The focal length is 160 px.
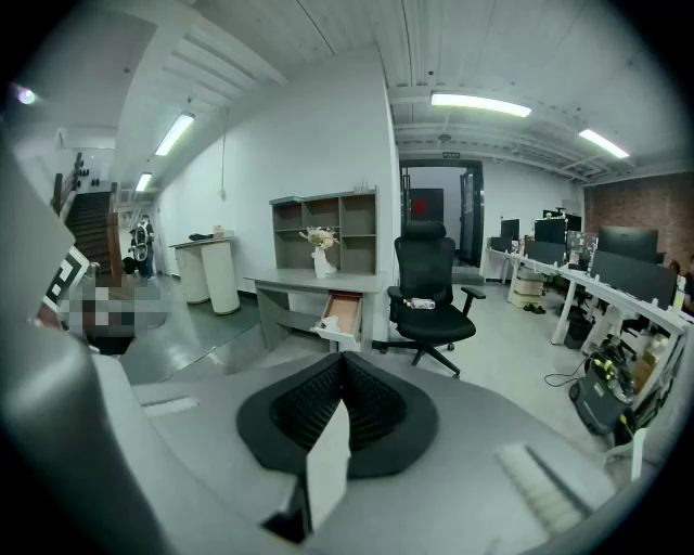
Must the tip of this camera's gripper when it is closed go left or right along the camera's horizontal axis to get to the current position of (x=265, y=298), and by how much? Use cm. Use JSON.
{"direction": "left", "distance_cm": 63.6}

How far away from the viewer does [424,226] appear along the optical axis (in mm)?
1276

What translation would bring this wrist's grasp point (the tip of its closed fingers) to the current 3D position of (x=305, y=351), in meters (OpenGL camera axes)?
(-0.345, -0.648, -1.238)

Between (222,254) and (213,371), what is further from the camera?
(222,254)

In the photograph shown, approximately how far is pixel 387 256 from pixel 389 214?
29.7 cm

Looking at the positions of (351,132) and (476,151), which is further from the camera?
(476,151)

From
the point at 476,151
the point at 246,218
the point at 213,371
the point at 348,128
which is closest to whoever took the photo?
the point at 213,371

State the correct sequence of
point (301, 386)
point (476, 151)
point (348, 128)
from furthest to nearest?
1. point (476, 151)
2. point (348, 128)
3. point (301, 386)

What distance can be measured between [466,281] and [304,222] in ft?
10.75

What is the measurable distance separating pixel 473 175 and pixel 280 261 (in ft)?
13.06

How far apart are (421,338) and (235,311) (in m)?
1.65

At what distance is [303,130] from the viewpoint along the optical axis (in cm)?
113.6

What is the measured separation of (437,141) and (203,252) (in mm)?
3714

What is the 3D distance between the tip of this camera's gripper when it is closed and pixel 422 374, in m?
0.06

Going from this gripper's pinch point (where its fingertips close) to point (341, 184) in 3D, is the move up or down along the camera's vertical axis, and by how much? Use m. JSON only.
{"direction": "up", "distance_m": 0.709}

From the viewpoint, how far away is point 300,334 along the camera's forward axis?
159.0 cm

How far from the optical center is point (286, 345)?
1412mm

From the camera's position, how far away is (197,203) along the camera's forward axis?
6.048 feet

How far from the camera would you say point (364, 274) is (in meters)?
1.12

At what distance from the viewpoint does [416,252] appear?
1.31 m

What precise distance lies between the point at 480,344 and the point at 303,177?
2160 mm

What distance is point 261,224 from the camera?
1489 mm

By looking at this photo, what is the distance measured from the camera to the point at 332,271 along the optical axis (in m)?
1.20

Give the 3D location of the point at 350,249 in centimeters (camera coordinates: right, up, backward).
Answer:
(4.3, 17.2, -124.0)

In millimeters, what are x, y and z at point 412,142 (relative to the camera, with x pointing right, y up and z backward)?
(1247, 2405, -2445)

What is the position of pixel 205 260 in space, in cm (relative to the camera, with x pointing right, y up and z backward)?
(-130.4, 10.9, -126.1)

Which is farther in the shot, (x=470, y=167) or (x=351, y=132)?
(x=470, y=167)
